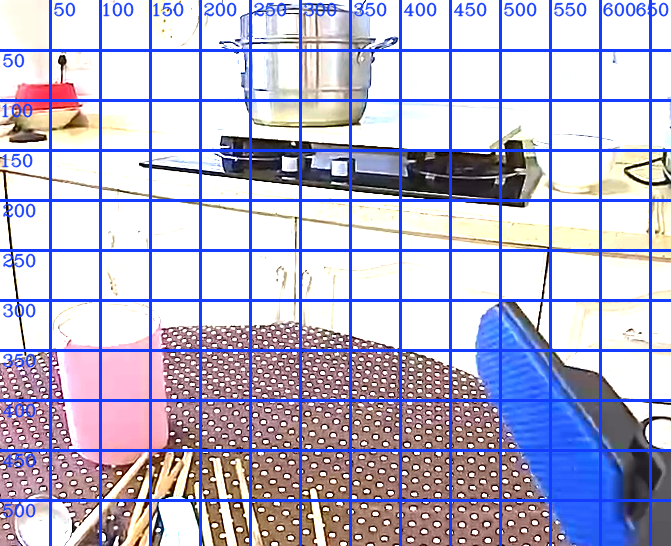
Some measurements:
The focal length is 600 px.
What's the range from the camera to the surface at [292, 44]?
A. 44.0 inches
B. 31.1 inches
A
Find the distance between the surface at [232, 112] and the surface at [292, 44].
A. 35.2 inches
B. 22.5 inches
B
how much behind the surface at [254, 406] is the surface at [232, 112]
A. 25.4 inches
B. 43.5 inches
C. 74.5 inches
B
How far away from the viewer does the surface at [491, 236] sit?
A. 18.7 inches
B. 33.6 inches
B
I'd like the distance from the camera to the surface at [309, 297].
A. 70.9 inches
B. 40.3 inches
B
